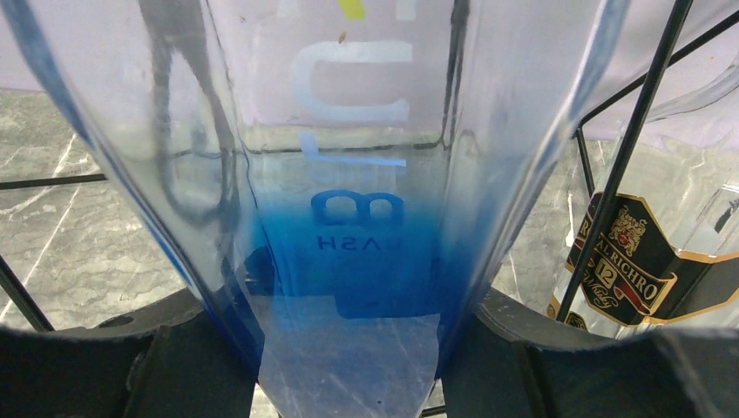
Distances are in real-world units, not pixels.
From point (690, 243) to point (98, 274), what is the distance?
338 mm

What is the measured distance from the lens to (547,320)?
82 mm

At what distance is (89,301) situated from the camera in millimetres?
258

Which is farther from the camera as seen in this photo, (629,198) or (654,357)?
(629,198)

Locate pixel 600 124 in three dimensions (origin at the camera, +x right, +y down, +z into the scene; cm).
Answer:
(19.4, -7.3, 31.1)

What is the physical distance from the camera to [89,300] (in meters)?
0.258

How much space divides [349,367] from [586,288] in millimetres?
171

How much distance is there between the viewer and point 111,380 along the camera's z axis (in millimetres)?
54

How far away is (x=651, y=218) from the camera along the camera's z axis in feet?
0.511

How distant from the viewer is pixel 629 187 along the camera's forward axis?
6.42 inches

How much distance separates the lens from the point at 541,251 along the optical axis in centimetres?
30.0

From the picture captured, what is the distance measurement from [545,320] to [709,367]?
0.160 feet

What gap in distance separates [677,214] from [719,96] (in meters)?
0.046

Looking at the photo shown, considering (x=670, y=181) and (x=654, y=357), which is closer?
(x=654, y=357)

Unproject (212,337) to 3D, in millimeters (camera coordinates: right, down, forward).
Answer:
(-36, 29, 86)

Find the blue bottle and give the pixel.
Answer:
(349,218)

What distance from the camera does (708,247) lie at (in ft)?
0.469

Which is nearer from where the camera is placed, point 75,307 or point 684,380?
point 684,380
